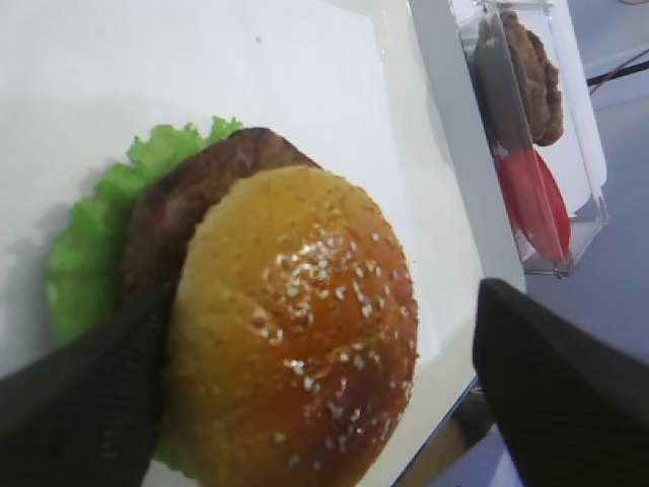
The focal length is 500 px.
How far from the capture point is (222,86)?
204mm

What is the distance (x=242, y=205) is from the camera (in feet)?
0.389

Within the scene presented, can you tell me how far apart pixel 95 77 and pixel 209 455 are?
126mm

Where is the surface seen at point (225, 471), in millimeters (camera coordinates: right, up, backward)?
(-20, -51, -101)

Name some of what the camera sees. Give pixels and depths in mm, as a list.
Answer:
- dark patty (194,194): 140 mm

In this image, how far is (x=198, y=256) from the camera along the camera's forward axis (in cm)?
11.4

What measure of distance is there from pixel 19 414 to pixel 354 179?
0.681 feet

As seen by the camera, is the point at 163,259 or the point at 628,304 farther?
the point at 628,304

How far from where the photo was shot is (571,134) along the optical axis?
1.363ft

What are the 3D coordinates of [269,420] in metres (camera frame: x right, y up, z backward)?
(-0.011, -0.041, -0.101)

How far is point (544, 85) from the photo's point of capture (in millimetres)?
303

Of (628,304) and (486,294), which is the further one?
(628,304)

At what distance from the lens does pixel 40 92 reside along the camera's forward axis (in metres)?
0.152

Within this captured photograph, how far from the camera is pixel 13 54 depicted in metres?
0.148

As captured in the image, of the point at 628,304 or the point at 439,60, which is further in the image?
the point at 628,304

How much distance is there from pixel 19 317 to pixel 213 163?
0.069 meters

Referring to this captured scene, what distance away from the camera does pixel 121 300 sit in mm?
142

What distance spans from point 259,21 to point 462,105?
6.27 inches
